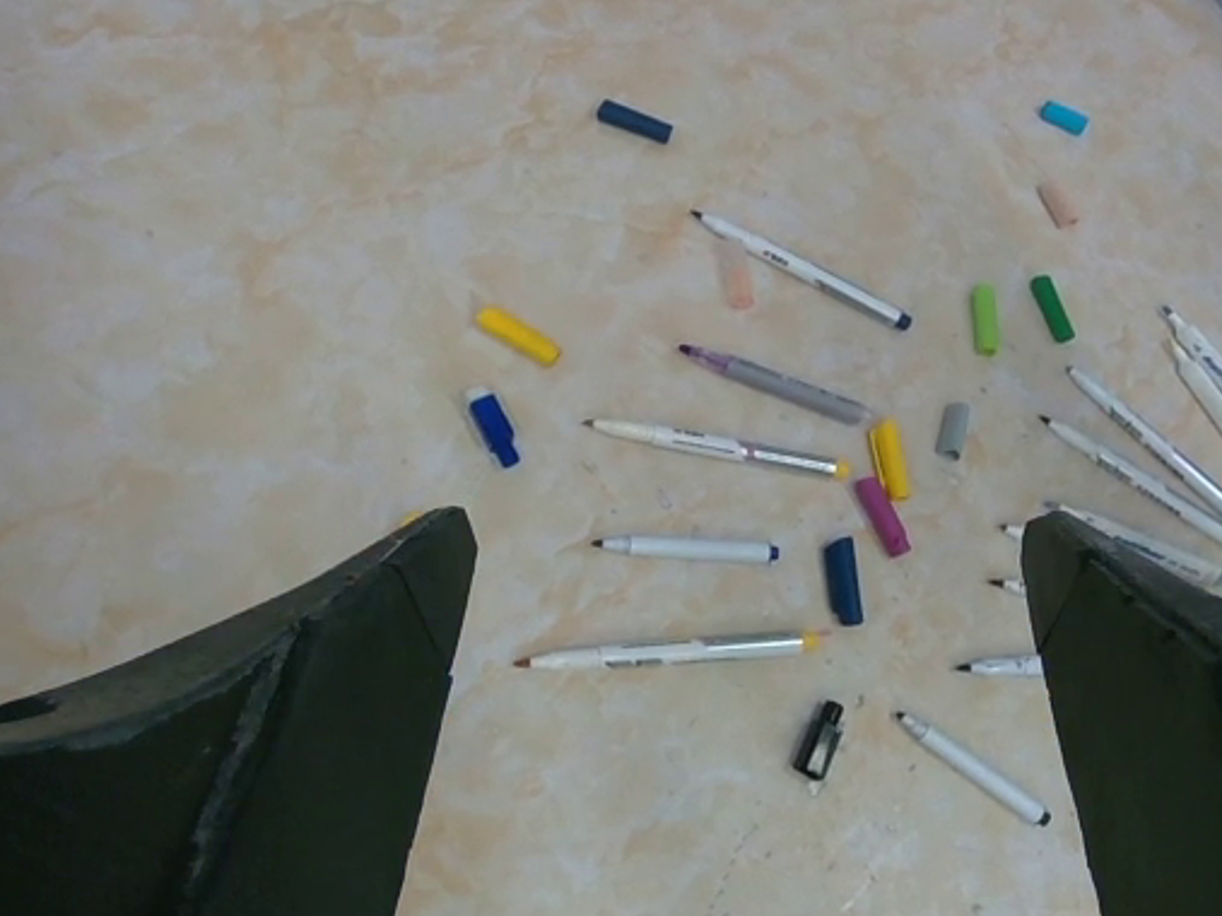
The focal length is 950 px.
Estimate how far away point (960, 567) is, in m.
0.48
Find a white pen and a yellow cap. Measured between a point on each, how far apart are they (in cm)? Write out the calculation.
White pen: pixel (929, 738), depth ≈ 43.2 cm
Yellow cap: pixel (500, 324), depth ≈ 45.1 cm
Gap in the image plane ≈ 27.9 cm
Depth gap = 45.1 - 43.2 = 1.9 cm
Distance = √(gap in the image plane² + depth gap²) = √(27.9² + 1.9²) = 28.0 cm
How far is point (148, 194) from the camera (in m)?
0.44
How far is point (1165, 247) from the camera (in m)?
0.62
